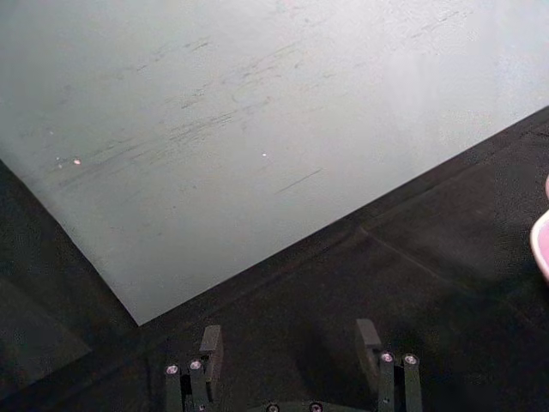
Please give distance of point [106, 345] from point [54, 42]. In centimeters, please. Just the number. 47.9
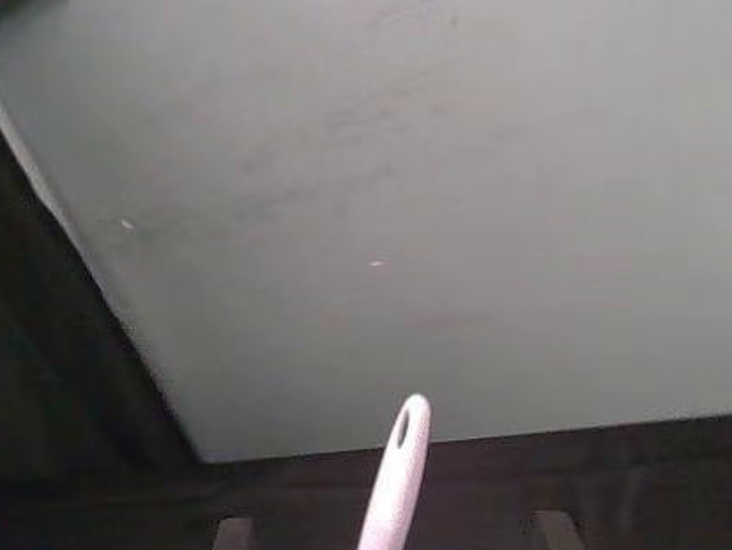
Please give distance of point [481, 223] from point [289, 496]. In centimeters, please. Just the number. 37.0
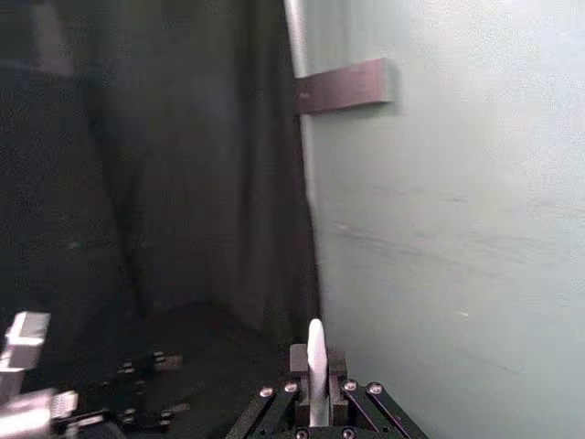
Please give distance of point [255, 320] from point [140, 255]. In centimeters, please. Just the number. 37.4
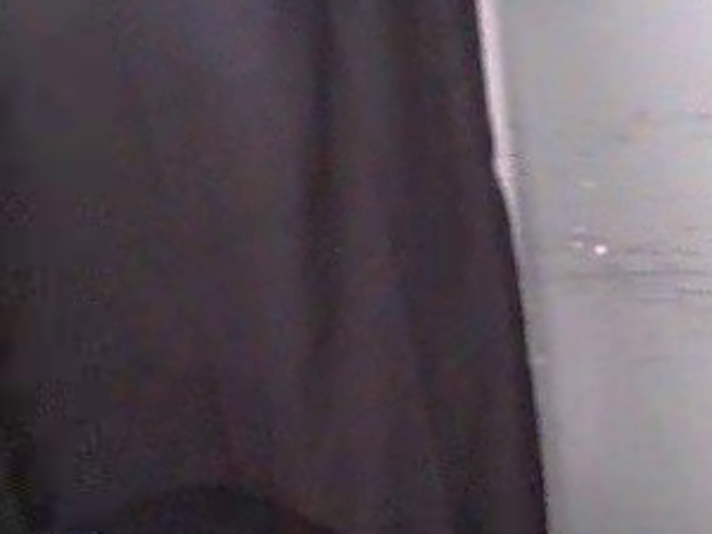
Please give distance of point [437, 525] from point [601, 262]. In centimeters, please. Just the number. 32.1
